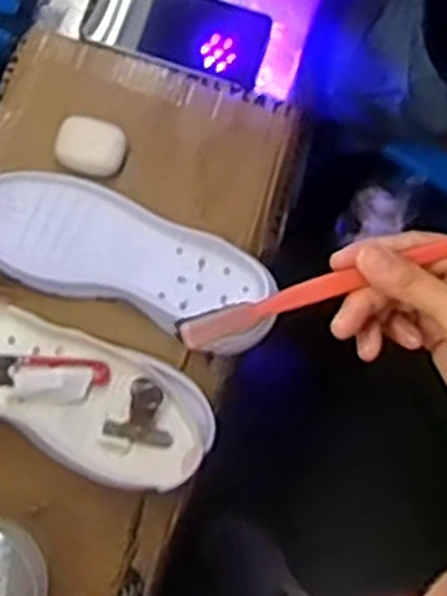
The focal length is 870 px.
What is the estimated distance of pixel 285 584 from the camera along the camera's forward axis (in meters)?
1.362

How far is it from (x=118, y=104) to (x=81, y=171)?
0.241ft

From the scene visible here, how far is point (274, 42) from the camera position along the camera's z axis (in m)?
0.758

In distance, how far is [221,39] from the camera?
2.465 feet

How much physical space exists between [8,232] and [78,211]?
59 mm

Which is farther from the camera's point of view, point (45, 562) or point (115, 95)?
point (115, 95)

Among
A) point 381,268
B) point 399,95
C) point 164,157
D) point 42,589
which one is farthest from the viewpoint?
point 399,95

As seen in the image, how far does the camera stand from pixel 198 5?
76.3 centimetres

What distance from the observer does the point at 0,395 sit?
61.3 cm

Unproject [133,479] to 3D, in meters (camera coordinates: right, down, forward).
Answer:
(-0.065, 0.128, 0.631)

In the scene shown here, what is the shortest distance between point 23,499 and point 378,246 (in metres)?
0.366

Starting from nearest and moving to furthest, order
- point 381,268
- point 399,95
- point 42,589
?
point 381,268 → point 42,589 → point 399,95

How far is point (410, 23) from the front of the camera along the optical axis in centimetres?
87.4

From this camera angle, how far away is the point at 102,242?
0.690 meters

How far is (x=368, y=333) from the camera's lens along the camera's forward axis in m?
0.460

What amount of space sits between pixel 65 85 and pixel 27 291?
18.3 centimetres

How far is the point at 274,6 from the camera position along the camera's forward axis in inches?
30.07

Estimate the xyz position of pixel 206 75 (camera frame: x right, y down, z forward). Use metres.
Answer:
(-0.015, -0.193, 0.743)

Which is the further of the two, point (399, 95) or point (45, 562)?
point (399, 95)

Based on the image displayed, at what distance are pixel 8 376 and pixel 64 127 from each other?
0.706 ft

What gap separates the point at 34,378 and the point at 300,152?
1.022ft

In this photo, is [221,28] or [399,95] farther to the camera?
[399,95]

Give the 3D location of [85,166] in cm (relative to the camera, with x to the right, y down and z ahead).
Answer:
(-11.2, -10.7, 69.6)
